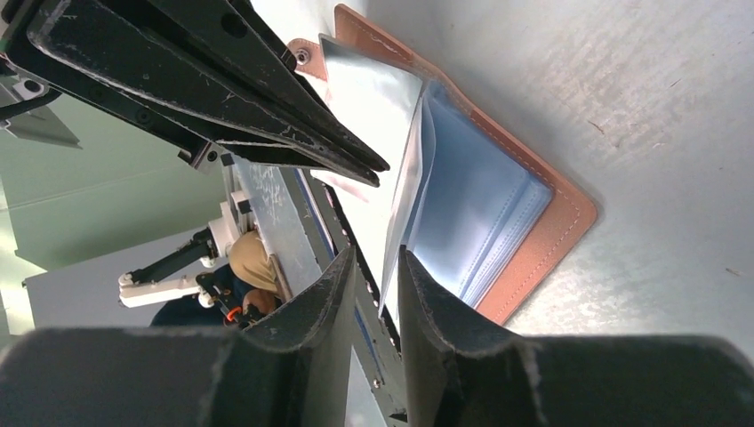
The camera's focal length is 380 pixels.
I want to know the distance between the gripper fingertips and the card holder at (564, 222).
6.8 centimetres
